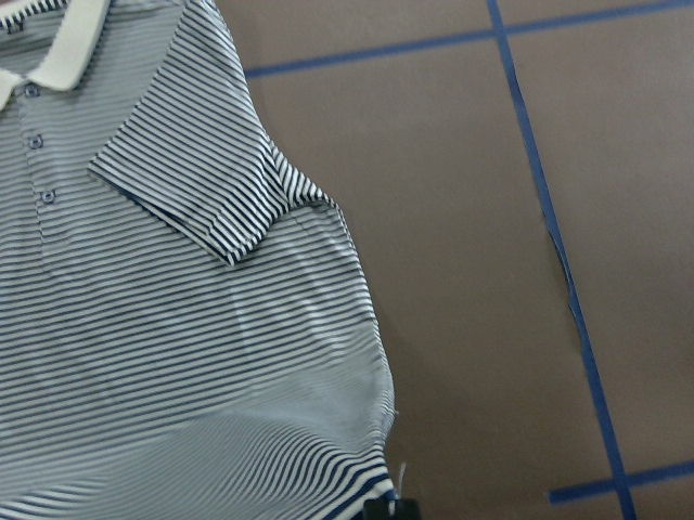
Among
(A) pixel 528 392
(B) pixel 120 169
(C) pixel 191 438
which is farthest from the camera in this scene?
(B) pixel 120 169

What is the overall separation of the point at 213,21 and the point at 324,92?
125 mm

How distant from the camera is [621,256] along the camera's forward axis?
43.1 cm

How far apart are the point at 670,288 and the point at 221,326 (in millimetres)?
380

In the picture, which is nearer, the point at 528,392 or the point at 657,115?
the point at 528,392

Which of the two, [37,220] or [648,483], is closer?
[648,483]

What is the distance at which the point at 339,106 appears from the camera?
456 mm

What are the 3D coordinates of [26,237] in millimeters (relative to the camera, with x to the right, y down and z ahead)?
(-275, -18, 427)

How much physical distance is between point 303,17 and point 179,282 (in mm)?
272

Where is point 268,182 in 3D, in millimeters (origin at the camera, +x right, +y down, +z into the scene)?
(-68, -65, 428)

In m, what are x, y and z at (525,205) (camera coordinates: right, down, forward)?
(0.155, -0.046, 0.439)

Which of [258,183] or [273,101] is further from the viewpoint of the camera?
[273,101]

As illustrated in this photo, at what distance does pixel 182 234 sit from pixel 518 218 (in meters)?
0.291

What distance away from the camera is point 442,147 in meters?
0.449

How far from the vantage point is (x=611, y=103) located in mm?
458

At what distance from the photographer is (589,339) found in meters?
0.416

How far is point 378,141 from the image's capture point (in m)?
0.450

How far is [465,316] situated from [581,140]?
0.637 ft

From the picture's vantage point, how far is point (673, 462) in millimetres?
398

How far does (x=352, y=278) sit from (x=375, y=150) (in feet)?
0.393

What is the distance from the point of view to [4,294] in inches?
16.44

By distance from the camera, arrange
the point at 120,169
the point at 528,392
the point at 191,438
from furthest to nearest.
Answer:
1. the point at 120,169
2. the point at 528,392
3. the point at 191,438

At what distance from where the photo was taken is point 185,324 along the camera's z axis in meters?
0.414
